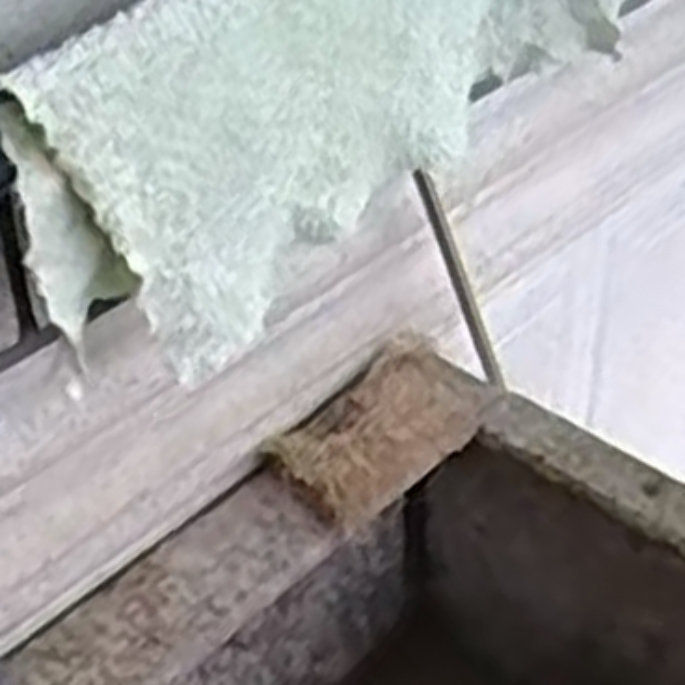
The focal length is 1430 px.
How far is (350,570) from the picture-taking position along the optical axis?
2.709 ft

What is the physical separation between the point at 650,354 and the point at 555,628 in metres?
0.266

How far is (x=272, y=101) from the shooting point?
523 mm

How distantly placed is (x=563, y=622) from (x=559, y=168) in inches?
10.19

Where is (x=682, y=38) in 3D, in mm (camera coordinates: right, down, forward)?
(203, -182, 844)

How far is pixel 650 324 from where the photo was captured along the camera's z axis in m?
0.991

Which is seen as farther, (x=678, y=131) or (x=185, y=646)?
(x=678, y=131)

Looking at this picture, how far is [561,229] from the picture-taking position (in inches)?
33.15

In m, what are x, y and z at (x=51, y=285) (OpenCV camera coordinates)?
(-0.098, -0.019, 0.494)

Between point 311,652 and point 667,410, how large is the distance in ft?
1.228

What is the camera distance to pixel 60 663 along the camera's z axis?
0.644 m

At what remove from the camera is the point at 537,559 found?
31.34 inches

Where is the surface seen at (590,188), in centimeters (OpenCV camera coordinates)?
(14.8, -9.2, 84.8)

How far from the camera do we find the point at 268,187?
0.547 meters

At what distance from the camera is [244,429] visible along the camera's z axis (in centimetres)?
70.1

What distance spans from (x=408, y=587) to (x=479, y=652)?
0.194ft

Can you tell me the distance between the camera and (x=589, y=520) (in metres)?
0.737

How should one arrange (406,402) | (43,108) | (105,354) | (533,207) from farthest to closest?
(533,207) → (406,402) → (105,354) → (43,108)

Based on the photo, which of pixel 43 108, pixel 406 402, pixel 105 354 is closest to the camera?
pixel 43 108

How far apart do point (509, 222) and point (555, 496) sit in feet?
0.527

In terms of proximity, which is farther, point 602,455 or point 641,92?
point 641,92

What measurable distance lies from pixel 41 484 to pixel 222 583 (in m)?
0.110
